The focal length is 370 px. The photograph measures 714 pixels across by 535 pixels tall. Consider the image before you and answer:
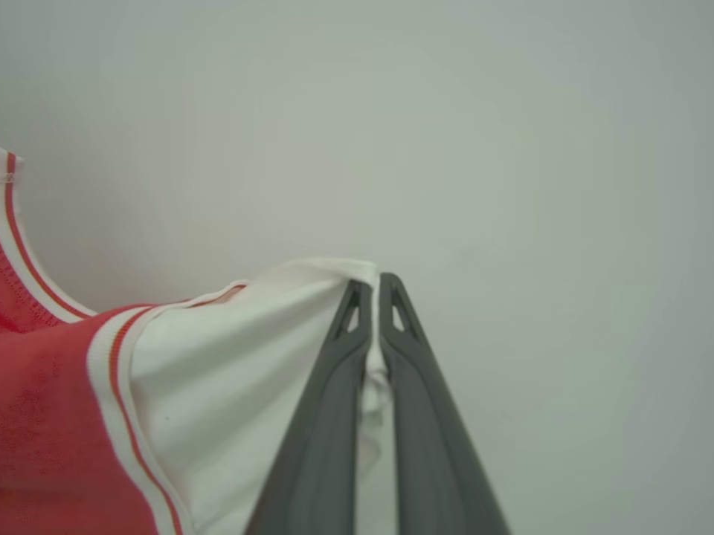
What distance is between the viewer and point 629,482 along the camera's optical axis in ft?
1.121

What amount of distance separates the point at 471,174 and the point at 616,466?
32.3 cm

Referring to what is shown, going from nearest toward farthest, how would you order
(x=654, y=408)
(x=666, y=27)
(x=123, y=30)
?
(x=666, y=27) → (x=123, y=30) → (x=654, y=408)

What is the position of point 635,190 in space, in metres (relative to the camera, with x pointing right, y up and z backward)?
(0.222, 0.061, -0.272)

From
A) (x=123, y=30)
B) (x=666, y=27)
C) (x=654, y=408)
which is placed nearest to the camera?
(x=666, y=27)

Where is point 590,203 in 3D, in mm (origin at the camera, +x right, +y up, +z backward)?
(190, 52, -281)

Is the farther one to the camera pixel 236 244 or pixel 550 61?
pixel 236 244

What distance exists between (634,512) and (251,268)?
18.13 inches

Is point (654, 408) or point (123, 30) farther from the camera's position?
point (654, 408)

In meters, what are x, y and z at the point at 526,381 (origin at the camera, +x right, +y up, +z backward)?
(0.159, -0.106, -0.329)

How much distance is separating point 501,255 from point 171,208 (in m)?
0.289

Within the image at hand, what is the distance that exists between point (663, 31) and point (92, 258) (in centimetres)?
50.9

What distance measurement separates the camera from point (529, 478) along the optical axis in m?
0.356

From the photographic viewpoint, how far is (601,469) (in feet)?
1.126

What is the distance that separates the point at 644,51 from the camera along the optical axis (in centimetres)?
24.5

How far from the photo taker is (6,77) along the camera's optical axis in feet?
0.969

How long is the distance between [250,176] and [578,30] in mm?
276

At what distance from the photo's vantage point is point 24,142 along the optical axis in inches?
12.26

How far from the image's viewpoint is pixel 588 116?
26.5cm

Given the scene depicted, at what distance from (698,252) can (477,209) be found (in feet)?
0.607

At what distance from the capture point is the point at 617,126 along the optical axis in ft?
0.863

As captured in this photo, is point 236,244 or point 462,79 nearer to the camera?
point 462,79

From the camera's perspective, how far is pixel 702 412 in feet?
1.035
